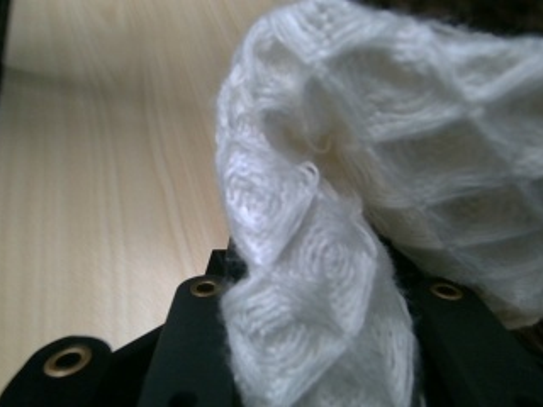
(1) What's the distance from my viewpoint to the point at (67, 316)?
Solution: ~5in
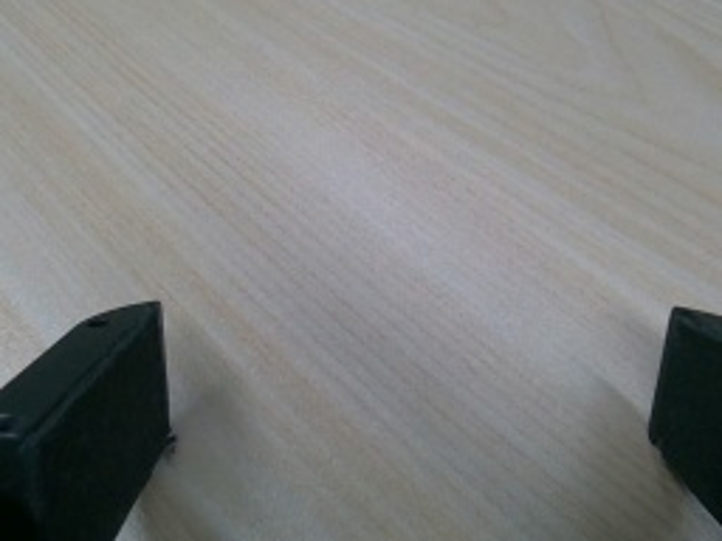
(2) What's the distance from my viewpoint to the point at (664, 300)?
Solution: ~4in
